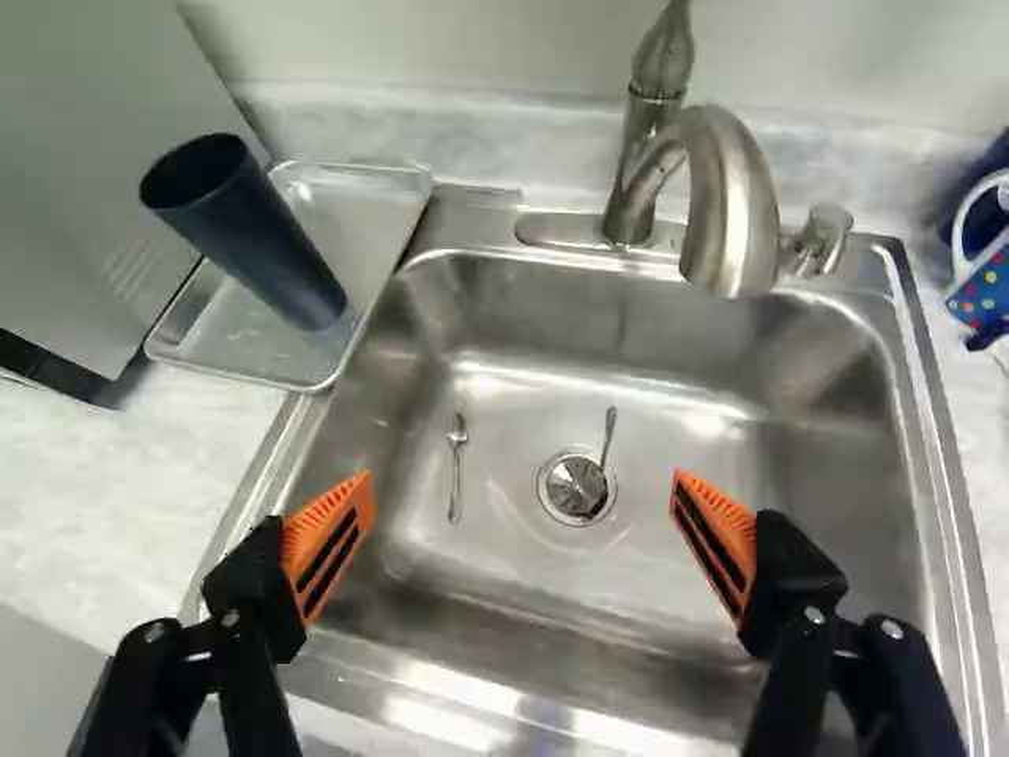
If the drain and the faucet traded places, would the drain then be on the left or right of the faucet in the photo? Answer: right
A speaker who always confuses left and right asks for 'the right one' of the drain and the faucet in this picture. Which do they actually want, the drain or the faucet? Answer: the drain
